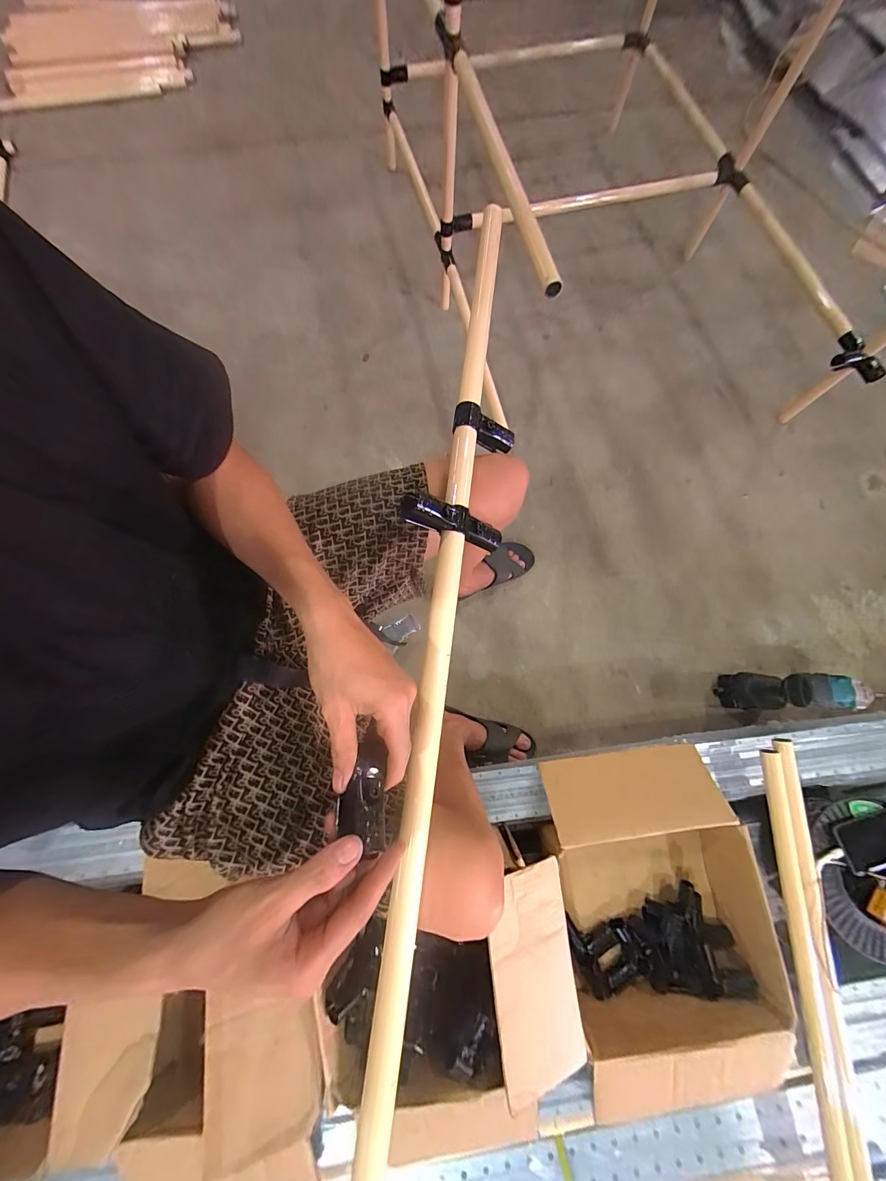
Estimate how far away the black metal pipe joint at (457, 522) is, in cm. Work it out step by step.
Edges: (400, 502), (501, 539)
Physical size ≈ 12.5 cm
Apparent size = √((501 − 400)² + (539 − 502)²) = 108 px
Focal length ≈ 380 px
Distance from the camera = focal length × physical size / apparent size = 380 × 12.5 / 108 = 44.0 cm
